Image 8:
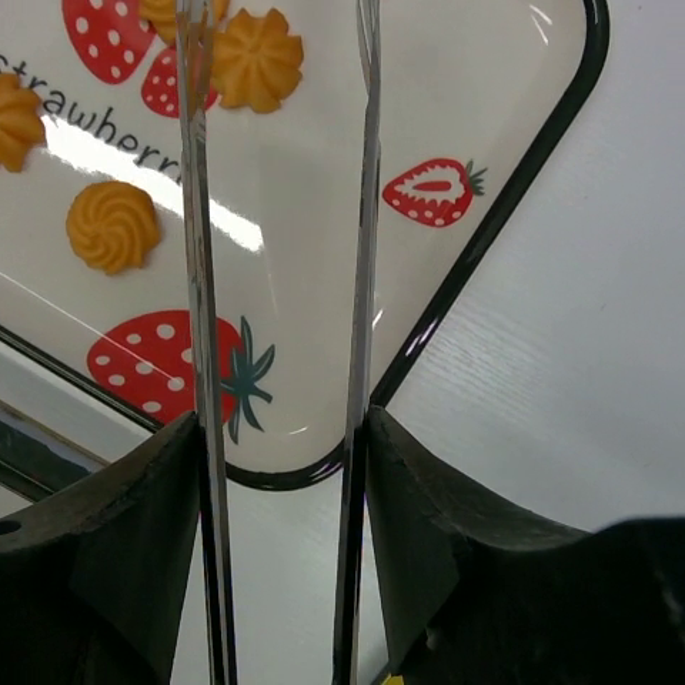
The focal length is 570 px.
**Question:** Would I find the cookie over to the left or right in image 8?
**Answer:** Left

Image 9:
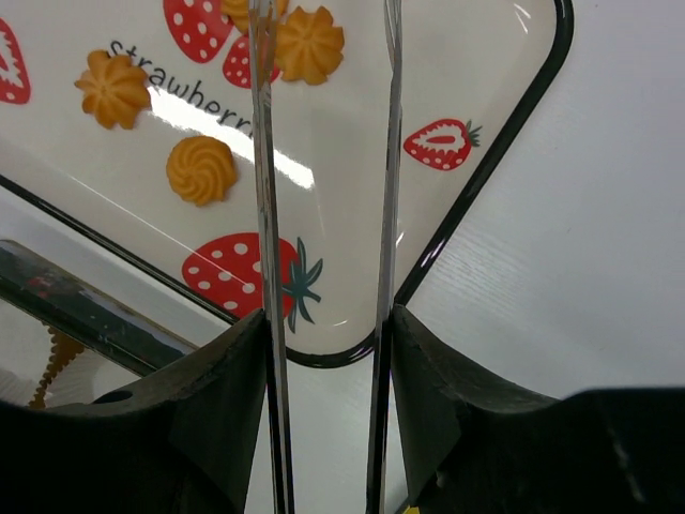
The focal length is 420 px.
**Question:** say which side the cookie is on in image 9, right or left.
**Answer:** Left

